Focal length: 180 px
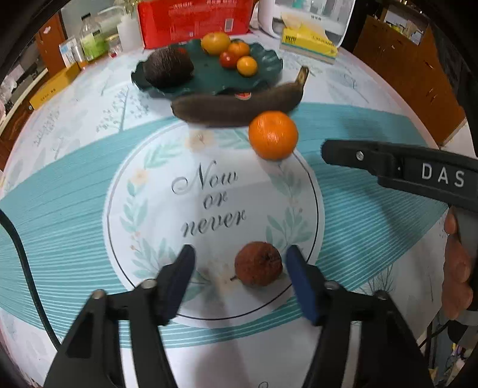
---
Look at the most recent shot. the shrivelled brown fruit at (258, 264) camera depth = 10.7cm
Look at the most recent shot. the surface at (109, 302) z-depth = 5.9cm
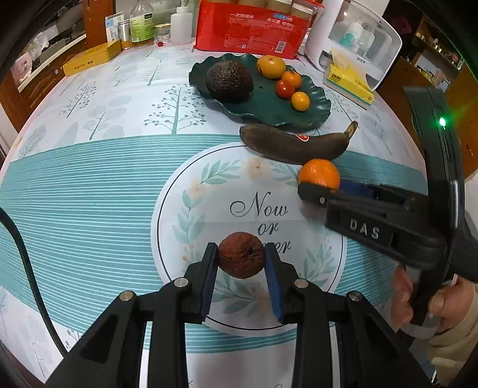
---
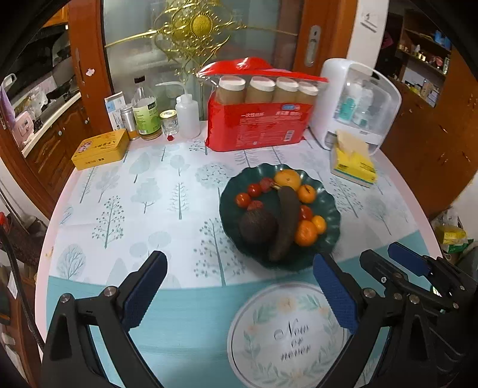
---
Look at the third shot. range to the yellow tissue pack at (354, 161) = 40.0cm
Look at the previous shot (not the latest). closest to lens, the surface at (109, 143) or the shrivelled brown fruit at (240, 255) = The shrivelled brown fruit at (240, 255)
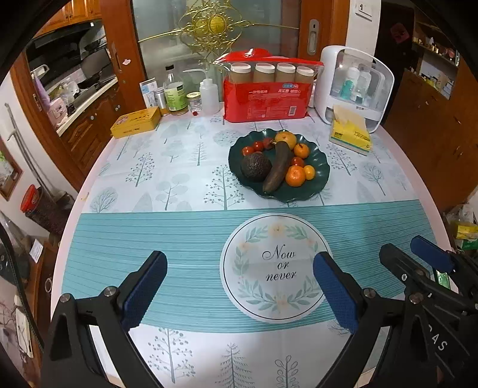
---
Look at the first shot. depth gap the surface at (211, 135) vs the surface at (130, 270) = 5.7cm
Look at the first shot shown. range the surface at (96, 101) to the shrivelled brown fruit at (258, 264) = 34.8cm
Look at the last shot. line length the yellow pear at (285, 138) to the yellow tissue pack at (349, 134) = 21.5cm
